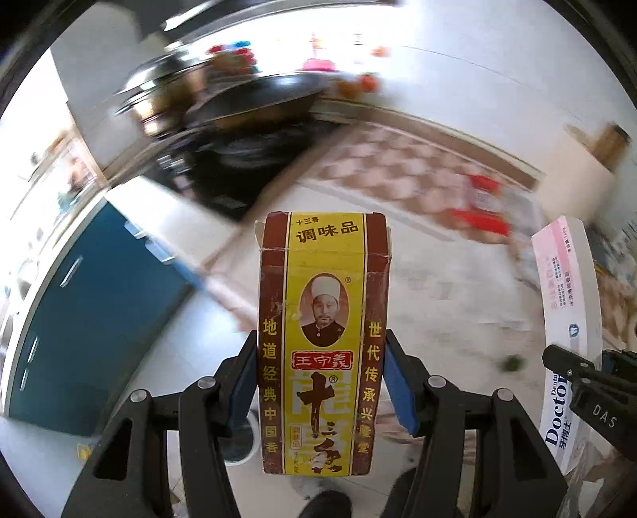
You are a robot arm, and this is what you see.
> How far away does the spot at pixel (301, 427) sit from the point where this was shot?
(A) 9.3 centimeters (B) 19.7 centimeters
(A)
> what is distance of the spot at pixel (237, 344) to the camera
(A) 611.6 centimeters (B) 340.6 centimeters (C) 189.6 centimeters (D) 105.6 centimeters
(D)
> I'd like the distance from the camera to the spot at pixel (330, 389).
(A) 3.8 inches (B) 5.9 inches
(A)
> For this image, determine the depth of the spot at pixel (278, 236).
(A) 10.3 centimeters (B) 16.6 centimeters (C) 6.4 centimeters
(A)
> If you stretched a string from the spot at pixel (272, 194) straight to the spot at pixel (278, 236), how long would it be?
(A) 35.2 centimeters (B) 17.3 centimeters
(A)
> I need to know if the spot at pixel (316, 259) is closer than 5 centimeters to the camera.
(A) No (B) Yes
(A)
